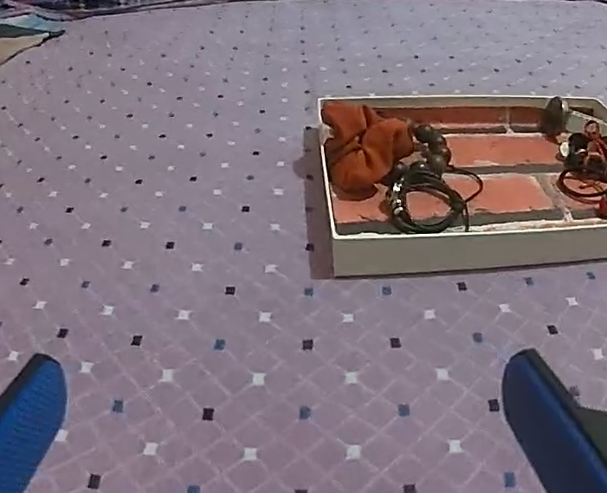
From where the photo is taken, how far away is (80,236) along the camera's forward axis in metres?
0.416

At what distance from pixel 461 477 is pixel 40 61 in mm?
894

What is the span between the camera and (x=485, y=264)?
37.3cm

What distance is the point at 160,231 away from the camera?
42.2 centimetres

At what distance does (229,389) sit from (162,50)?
0.654m

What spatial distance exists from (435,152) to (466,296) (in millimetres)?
176

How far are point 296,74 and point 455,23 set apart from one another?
0.387m

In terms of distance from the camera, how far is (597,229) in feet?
1.170

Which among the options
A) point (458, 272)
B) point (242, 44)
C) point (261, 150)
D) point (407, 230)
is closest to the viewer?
point (458, 272)

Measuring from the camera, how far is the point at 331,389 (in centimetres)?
29.7

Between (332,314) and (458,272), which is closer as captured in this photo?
(332,314)

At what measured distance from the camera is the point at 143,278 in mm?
376

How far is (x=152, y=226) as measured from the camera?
42.7cm

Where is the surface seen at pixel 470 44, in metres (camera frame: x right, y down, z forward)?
(0.269, -0.314, 0.774)

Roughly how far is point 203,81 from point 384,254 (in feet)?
1.445

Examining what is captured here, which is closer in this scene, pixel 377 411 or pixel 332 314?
pixel 377 411

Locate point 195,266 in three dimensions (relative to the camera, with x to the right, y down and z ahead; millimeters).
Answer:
(-79, 15, 387)

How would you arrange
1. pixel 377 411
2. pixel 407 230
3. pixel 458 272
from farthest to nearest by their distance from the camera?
pixel 407 230 → pixel 458 272 → pixel 377 411

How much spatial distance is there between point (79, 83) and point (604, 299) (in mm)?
703

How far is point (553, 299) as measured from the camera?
345mm

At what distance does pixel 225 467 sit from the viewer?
25.7 centimetres

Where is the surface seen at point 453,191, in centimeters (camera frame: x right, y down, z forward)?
(12.8, -4.6, 44.0)

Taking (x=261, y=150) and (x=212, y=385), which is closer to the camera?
(x=212, y=385)
